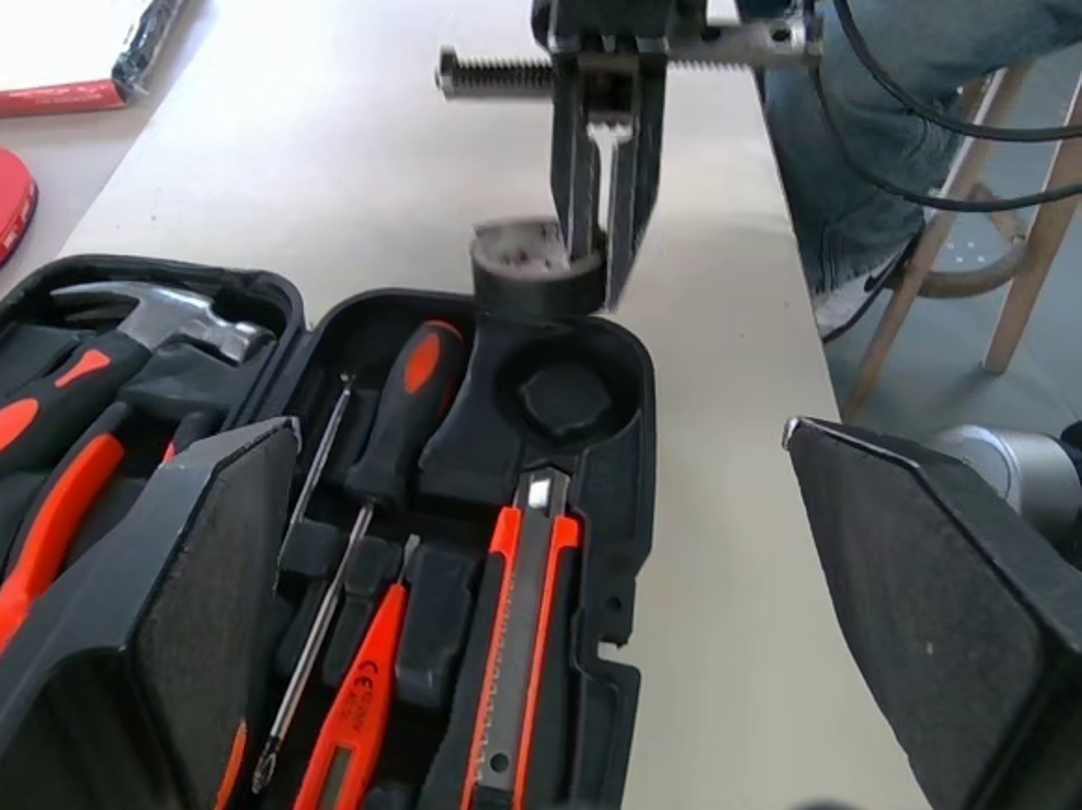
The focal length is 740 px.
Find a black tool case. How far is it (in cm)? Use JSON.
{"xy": [116, 725], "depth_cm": 6.0}
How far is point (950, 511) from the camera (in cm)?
7.0
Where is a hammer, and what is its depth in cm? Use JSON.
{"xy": [25, 432], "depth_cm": 26.3}
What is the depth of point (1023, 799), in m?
0.061
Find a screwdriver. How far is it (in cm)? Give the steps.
Pixel: (418, 393)
Opposite edges: (253, 792), (446, 323)
Size in the image = √((446 − 253)² + (792 − 323)²) = 507 px
Physical size ≈ 17.0 cm
Distance from the camera = focal length × physical size ÷ size in the image = 740 × 17.0 ÷ 507 = 24.8 cm
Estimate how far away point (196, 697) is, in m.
0.068
